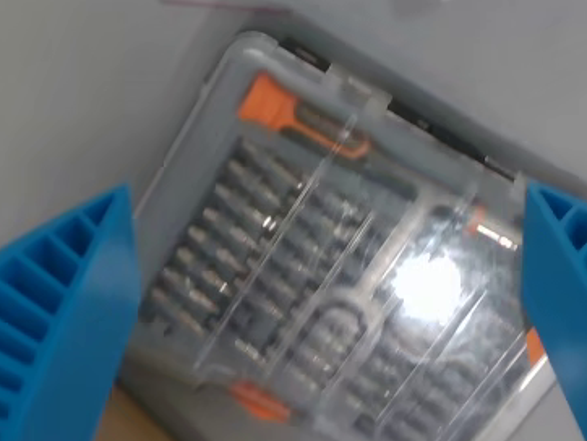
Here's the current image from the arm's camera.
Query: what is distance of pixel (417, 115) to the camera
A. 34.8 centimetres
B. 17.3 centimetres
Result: A
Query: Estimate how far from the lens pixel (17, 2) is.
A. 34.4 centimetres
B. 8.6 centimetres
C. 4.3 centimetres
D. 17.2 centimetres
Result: A
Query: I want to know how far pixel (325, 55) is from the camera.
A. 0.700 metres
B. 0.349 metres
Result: B
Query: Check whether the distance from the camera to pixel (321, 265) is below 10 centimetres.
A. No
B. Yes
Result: A
